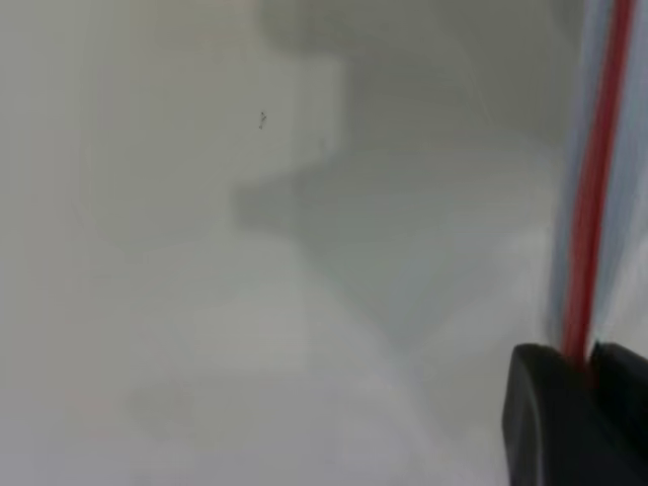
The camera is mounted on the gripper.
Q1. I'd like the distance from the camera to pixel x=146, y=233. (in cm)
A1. It's roughly 30.2 cm from the lens.

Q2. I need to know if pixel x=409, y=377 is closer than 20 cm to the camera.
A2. No.

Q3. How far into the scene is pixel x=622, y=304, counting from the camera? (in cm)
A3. Pixel x=622, y=304 sits about 30.5 cm away.

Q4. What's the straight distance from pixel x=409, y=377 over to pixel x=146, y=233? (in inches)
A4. It comes to 6.0 in.

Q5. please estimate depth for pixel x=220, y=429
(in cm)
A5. About 33.6 cm.

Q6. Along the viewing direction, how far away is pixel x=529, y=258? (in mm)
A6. Roughly 301 mm.

